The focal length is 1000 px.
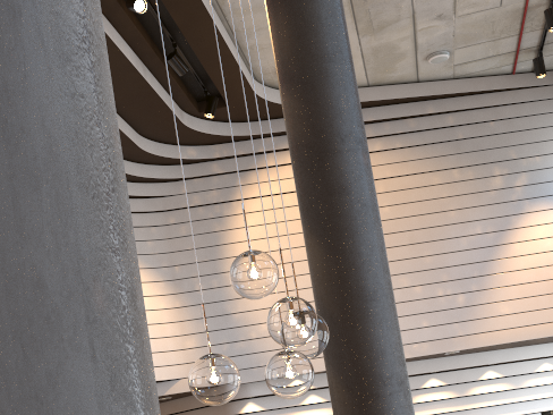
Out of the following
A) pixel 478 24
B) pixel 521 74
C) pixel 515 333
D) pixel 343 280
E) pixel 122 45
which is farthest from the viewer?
pixel 521 74

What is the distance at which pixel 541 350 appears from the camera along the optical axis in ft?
44.8

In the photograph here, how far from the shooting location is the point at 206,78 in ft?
38.6

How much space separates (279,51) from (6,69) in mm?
4740

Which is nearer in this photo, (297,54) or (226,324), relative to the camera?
(297,54)

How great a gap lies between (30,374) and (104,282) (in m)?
0.06

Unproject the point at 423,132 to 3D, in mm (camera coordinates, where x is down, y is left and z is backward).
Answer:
(-940, -1879, -13319)

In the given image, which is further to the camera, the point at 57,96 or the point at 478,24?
the point at 478,24

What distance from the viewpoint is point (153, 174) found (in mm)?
12705

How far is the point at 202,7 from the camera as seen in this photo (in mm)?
9793

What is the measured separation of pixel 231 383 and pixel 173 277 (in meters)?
9.62

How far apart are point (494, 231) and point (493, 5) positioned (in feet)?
9.94

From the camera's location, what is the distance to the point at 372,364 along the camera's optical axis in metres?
4.52

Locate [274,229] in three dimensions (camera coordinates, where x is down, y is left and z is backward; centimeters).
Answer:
(29, 2, -1290)

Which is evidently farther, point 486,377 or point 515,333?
point 486,377

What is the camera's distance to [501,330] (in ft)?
41.7

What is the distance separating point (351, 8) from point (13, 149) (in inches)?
424

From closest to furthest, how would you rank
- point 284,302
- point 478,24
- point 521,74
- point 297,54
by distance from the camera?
point 284,302, point 297,54, point 478,24, point 521,74

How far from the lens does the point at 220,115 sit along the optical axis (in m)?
12.6

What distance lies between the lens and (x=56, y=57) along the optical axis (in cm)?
35

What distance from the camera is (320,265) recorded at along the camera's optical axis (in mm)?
4703

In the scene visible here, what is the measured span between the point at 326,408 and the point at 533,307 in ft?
9.55

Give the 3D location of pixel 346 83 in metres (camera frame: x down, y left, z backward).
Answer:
(-0.57, -0.33, -4.91)
